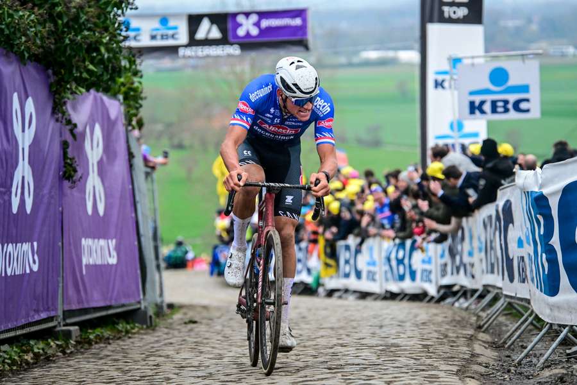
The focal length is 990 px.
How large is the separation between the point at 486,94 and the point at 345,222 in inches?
233

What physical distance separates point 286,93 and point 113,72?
18.1 ft

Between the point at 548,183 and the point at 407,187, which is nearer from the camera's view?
the point at 548,183

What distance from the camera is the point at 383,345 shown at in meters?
8.85

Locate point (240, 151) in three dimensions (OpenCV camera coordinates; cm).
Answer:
(-38, -32, 779)

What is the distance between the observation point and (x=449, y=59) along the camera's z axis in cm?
1762

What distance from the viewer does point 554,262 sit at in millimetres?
7305

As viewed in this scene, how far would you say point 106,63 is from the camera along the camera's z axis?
38.2ft

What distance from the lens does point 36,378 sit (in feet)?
25.7

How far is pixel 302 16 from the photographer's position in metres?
21.7

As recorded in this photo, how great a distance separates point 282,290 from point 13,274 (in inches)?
125

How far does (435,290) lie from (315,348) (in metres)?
8.56

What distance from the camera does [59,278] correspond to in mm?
10320

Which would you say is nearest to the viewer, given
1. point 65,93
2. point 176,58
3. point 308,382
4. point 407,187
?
point 308,382

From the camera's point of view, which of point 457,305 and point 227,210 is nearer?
point 227,210

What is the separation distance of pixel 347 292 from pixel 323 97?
14.8 metres

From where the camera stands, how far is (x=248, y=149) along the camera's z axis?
776 cm

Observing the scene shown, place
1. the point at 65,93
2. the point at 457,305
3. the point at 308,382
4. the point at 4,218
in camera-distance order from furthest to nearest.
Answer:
the point at 457,305 > the point at 65,93 > the point at 4,218 > the point at 308,382

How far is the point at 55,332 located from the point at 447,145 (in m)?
8.89

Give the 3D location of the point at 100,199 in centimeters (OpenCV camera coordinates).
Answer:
(-223, 9, 1178)

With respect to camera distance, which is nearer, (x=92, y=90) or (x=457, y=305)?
(x=92, y=90)

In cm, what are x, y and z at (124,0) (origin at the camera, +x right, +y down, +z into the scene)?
(-192, -224, 1161)

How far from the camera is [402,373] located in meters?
6.79
